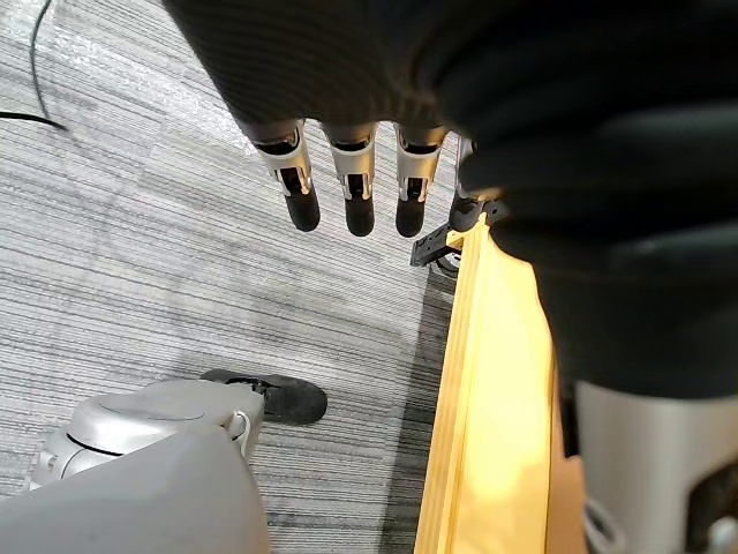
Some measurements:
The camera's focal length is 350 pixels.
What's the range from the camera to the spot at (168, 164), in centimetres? 51.7 cm
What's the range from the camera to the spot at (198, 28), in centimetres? 6.2 cm
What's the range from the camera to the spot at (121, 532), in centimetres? 9.7 cm
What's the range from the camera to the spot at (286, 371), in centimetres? 52.7 cm
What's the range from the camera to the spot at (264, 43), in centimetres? 6.4 cm
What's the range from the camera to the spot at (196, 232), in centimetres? 51.3 cm
